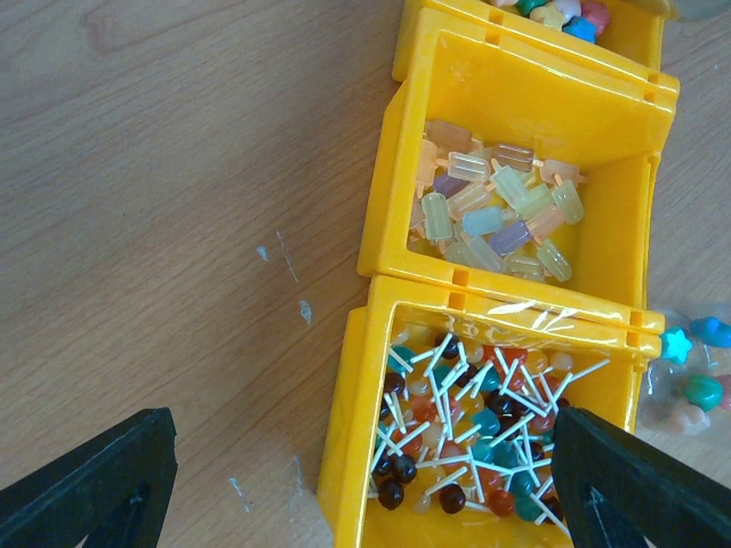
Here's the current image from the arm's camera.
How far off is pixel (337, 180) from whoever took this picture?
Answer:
~25.5 cm
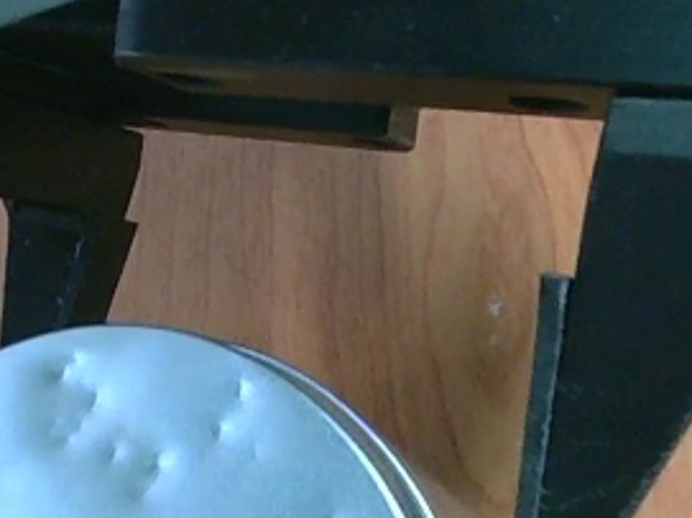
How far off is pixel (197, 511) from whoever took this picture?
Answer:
~10.3 cm
